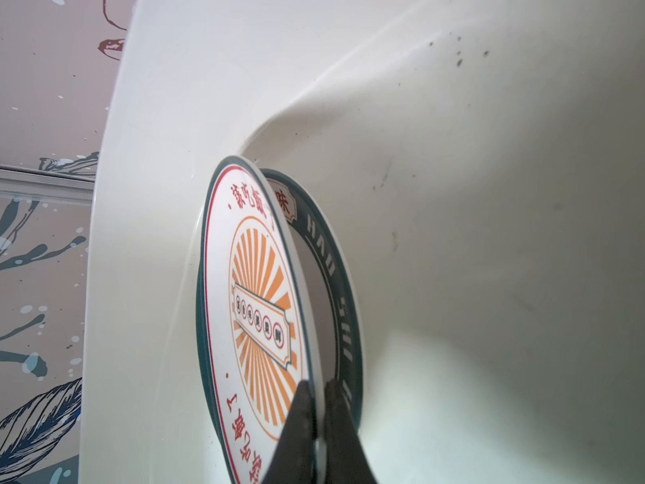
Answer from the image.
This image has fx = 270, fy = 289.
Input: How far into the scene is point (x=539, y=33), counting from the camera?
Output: Roughly 0.075 m from the viewpoint.
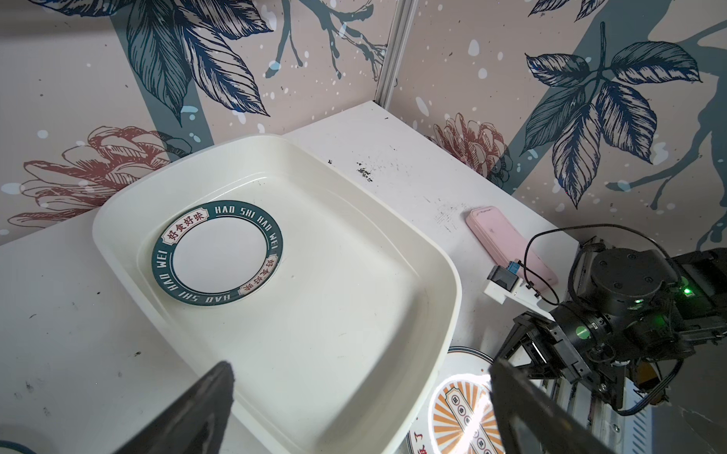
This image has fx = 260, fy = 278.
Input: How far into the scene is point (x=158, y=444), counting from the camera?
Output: Roughly 0.061 m from the viewpoint.
